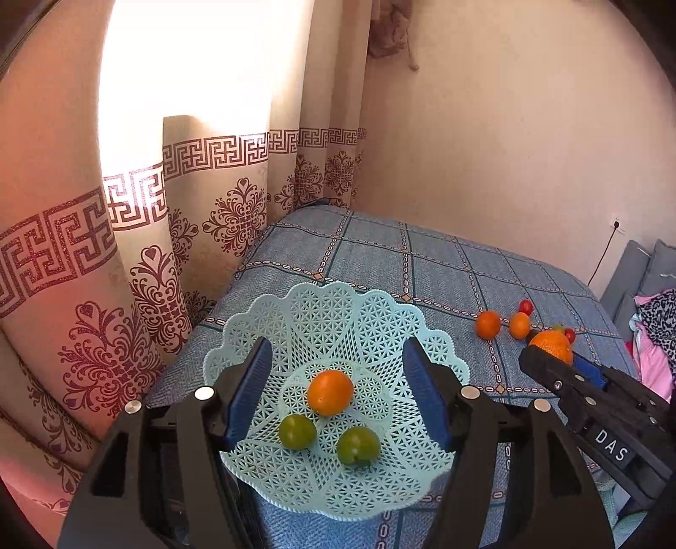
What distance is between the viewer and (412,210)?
1.138 metres

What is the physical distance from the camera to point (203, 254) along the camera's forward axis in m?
0.392

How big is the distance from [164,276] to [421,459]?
0.881 feet

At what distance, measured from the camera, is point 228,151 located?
323 millimetres

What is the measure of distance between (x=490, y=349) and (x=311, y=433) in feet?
0.830

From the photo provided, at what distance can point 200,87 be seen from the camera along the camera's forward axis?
25.0cm

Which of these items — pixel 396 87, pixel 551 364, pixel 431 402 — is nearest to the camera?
pixel 431 402

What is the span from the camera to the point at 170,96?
0.726 feet

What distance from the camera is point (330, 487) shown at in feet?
0.453

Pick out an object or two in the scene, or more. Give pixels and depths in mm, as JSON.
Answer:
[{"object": "basket", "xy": [236, 354], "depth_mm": 204}]

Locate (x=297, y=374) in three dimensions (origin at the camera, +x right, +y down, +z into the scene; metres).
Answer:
(-0.036, 0.092, 0.234)

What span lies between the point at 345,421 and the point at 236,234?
327mm

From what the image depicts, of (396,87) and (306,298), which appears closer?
(306,298)

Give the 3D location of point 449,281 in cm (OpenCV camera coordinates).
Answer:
(18.5, 0.7, 39.6)

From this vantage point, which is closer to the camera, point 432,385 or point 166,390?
point 432,385

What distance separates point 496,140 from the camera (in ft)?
2.824

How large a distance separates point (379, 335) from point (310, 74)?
54.0cm

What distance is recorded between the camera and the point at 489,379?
252 millimetres
